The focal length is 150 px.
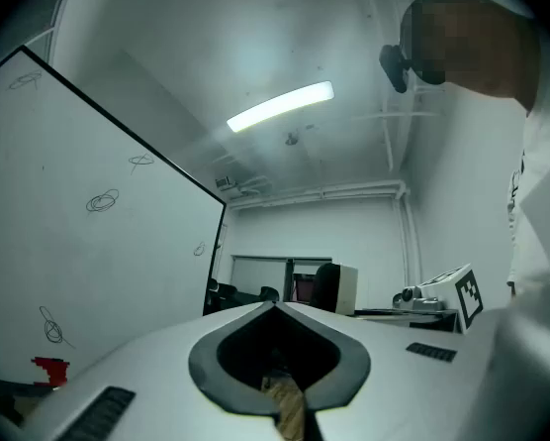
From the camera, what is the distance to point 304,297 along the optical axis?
248.1cm

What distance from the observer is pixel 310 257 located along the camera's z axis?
8.297 ft

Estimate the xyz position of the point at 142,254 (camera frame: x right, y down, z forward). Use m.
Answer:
(-0.477, 0.117, 0.426)

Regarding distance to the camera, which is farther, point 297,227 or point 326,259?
point 297,227

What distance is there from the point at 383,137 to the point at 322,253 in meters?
2.203

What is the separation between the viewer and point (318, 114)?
1.990 meters

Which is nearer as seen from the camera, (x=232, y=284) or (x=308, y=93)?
(x=308, y=93)

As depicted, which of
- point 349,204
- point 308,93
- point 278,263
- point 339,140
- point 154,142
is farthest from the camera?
point 278,263

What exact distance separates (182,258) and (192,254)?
5.8 cm

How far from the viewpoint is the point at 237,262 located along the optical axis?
127.03 inches

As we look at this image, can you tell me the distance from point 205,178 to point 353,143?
2784 millimetres

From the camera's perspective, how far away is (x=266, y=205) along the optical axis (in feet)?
10.018

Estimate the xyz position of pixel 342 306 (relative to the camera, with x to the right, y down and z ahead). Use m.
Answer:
(0.059, 0.074, 0.112)

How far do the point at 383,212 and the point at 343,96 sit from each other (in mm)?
1909

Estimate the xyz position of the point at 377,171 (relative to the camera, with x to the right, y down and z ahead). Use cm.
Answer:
(201.1, -97.3, 257.2)

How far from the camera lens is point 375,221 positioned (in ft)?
7.415

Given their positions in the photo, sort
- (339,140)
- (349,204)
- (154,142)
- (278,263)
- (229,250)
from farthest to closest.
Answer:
(229,250) > (278,263) > (349,204) > (339,140) > (154,142)

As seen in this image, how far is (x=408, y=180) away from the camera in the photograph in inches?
83.89

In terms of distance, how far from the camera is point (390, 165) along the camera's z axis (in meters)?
1.900

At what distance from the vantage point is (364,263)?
2.114 meters

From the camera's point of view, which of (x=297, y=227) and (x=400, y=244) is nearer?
(x=400, y=244)

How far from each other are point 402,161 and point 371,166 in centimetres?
57.9

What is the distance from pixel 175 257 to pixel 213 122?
2707mm
